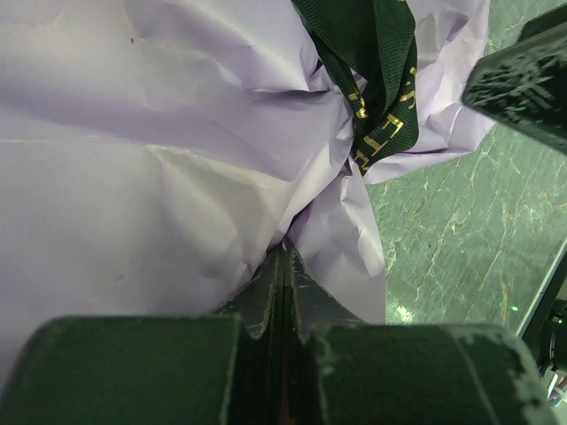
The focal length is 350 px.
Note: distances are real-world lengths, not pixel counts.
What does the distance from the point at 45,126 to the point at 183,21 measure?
46 mm

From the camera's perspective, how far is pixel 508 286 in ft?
0.992

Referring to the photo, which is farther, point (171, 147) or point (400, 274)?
point (400, 274)

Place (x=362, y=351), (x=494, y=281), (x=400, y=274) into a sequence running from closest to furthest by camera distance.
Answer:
(x=362, y=351), (x=400, y=274), (x=494, y=281)

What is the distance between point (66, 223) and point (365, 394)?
0.095 meters

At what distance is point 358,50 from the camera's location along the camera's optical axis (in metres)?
0.114

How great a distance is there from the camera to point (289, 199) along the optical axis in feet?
0.373

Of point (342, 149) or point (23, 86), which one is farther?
point (342, 149)

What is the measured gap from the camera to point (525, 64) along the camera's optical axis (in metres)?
0.082

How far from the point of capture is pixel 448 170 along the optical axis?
0.237 metres

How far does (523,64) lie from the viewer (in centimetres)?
8.2

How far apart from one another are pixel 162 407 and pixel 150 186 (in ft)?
0.262

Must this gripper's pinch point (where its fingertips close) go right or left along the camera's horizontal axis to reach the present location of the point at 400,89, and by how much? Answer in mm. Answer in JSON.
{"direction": "right", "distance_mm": 38}

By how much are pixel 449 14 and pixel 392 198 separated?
0.330ft

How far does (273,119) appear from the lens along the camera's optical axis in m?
0.111

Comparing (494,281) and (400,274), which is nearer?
(400,274)

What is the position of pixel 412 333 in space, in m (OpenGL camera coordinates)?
(0.012, -0.011, -0.033)

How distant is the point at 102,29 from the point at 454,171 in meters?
0.224

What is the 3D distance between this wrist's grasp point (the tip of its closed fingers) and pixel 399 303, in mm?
109

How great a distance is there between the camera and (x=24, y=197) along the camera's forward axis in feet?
0.294

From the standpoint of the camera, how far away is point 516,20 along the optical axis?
26.9 centimetres

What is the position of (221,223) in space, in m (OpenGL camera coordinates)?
(-0.021, -0.003, -0.109)

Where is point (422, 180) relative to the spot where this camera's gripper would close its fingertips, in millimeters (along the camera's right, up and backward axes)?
(87, 40, -73)

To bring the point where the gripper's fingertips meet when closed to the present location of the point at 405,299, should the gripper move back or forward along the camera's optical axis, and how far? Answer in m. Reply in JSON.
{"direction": "forward", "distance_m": 0.075}

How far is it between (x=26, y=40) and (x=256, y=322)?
8.8 cm

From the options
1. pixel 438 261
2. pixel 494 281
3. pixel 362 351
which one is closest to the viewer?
pixel 362 351

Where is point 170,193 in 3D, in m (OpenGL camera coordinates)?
(-0.035, 0.006, -0.101)
